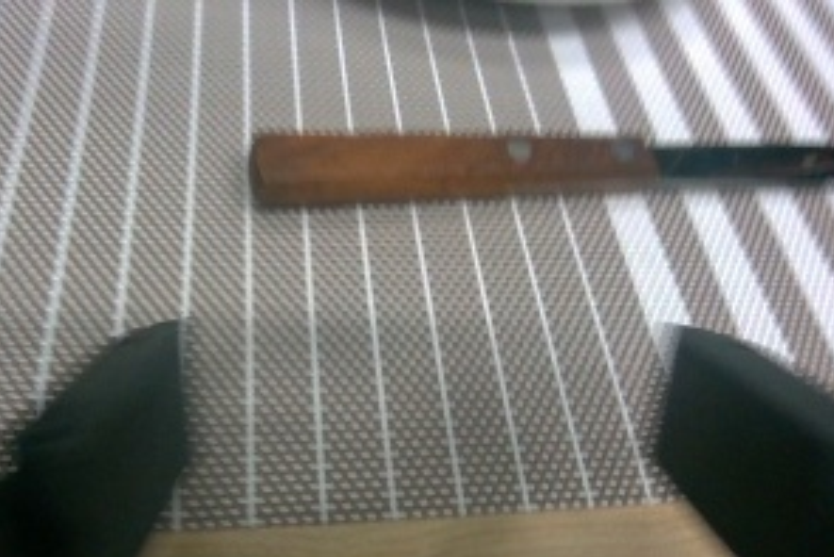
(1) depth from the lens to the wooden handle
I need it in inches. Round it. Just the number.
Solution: 5
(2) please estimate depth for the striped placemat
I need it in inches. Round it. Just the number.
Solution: 5
